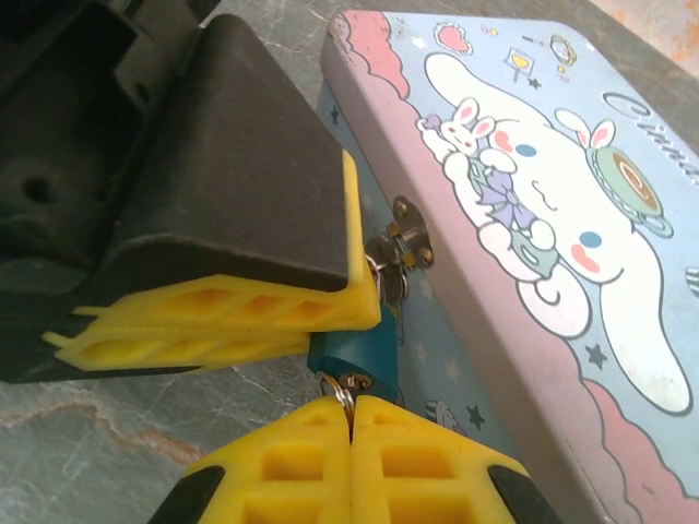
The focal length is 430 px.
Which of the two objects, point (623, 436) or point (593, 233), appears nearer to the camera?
point (623, 436)

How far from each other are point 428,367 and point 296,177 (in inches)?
3.03

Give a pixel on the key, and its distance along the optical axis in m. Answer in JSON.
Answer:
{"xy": [346, 382], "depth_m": 0.094}

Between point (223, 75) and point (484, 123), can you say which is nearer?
point (223, 75)

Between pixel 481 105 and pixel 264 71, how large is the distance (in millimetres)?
89

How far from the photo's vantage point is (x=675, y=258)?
0.125 metres

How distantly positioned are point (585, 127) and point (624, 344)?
83 millimetres

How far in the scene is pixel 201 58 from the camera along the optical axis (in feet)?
0.225

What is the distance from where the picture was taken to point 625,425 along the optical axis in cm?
9.1

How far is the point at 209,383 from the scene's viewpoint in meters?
0.145

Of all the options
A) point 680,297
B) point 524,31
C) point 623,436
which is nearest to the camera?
point 623,436

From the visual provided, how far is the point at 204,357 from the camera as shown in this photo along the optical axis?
8.3cm

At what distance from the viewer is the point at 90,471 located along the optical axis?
12.4cm

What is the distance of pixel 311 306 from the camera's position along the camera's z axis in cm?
7.9

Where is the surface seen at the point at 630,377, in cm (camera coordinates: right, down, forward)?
(6.4, 2.8, 9.8)

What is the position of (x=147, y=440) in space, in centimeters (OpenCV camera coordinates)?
(-6.4, 5.7, 13.1)

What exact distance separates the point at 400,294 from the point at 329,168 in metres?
0.057

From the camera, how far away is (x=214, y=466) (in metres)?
0.065
